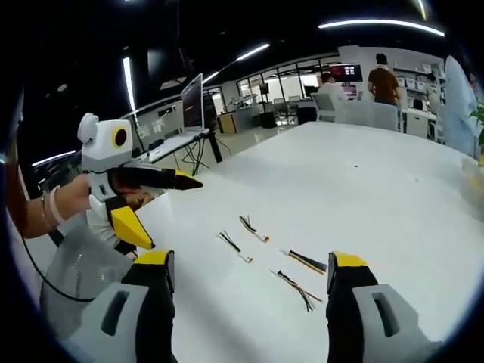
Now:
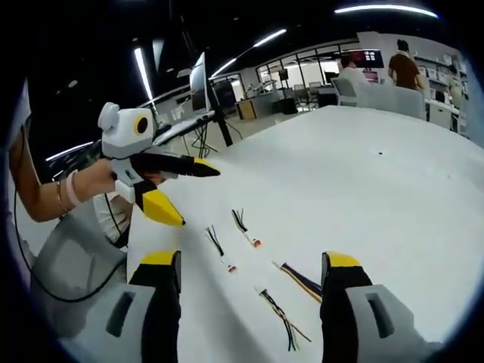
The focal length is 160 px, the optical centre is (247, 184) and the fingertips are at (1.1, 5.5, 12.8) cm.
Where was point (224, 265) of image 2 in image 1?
[243, 258]
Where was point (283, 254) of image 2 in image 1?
[289, 244]
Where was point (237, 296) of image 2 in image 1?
[257, 278]
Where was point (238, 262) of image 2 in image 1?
[253, 254]
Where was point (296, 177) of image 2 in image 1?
[288, 188]
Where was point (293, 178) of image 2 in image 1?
[286, 188]
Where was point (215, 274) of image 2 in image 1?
[235, 266]
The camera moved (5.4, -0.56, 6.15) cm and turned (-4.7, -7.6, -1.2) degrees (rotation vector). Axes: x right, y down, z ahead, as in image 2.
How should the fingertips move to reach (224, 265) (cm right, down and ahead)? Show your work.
Same point in image 1: (243, 258)
Lens distortion: small
Without the rotation = (243, 258) rotated by (4.7, 7.6, 1.2) degrees = (263, 243)
Parallax in x = 263 − 224 = 39 px
Pixels from centre = 263 − 247 = 16 px
Depth = (focal length × move right − pixels from centre × move ahead) ÷ parallax = (160 × 5.4 − 16 × 6.15) ÷ 39 = (864 − 98.4) ÷ 39 = 765.6 ÷ 39 = 19.6 cm
Right of the camera ≈ -3.0 cm
Down from the camera ≈ 11.1 cm
From the fingertips = (right, down, depth) − fingertips = (-3.0, 11.1, 19.6) − (1.1, 5.5, 12.8) = (-4.1, 5.6, 6.8) cm
Between the fingers? no
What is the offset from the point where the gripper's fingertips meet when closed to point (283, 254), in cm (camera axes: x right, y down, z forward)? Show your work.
Same point in image 1: (289, 244)
Lens distortion: small
Without the rotation = (289, 244) rotated by (4.7, 7.6, 1.2) degrees = (310, 233)
Parallax in x = 310 − 283 = 27 px
Pixels from centre = 310 − 247 = 63 px
Depth = (focal length × move right − pixels from centre × move ahead) ÷ parallax = (160 × 5.4 − 63 × 6.15) ÷ 27 = (864 − 387.45) ÷ 27 = 476.55 ÷ 27 = 17.7 cm
Right of the camera ≈ 4.4 cm
Down from the camera ≈ 8.6 cm
From the fingertips = (right, down, depth) − fingertips = (4.4, 8.6, 17.7) − (1.1, 5.5, 12.8) = (3.3, 3.1, 4.9) cm
Between the fingers? no
